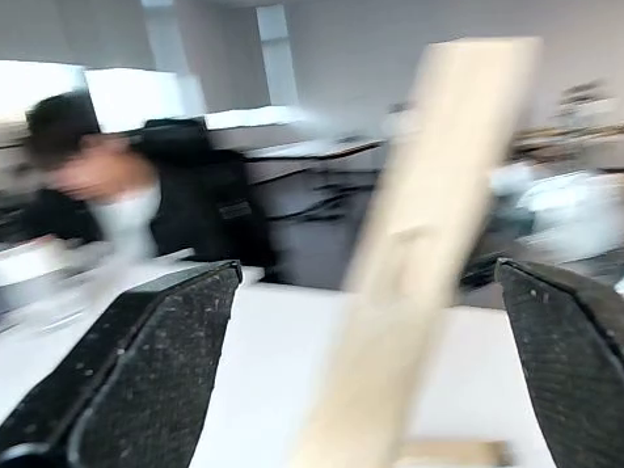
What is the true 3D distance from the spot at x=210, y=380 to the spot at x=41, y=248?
77.3 cm.

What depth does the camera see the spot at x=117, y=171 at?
100.1 cm.

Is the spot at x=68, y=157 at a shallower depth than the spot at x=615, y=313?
No.

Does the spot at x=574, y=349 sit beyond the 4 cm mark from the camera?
Yes.

